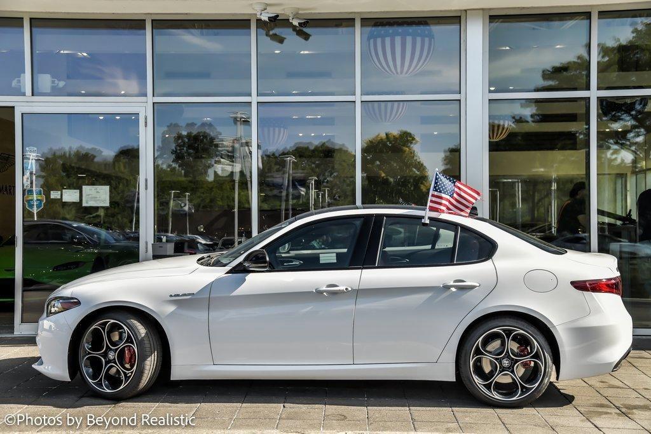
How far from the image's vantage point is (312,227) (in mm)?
4945

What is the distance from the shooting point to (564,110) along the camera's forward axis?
7.67 metres

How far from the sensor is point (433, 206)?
5.09 m

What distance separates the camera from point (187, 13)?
25.5 ft

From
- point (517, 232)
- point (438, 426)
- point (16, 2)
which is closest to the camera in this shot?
point (438, 426)

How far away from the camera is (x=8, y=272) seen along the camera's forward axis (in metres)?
8.72

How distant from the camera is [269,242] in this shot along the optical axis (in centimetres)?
487

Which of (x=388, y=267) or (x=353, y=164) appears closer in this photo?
(x=388, y=267)

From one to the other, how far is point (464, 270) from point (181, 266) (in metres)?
2.42

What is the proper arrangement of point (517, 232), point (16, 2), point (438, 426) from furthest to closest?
point (16, 2) → point (517, 232) → point (438, 426)

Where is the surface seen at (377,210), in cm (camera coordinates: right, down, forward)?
(46, -6, 504)

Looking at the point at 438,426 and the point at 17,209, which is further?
the point at 17,209

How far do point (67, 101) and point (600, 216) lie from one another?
7.23m

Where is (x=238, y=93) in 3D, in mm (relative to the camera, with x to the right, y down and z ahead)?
(-1186, -1694, 7895)

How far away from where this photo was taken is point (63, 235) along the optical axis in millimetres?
7652

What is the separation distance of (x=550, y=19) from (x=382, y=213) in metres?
4.53

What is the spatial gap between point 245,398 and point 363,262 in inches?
59.5

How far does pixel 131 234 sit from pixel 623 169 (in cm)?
660

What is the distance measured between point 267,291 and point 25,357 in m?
3.37

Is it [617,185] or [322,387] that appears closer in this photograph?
[322,387]

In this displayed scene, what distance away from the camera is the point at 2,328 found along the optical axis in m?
7.89

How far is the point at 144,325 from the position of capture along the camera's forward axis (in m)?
4.73

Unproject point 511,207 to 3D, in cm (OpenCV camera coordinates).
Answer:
(245, -13, 760)
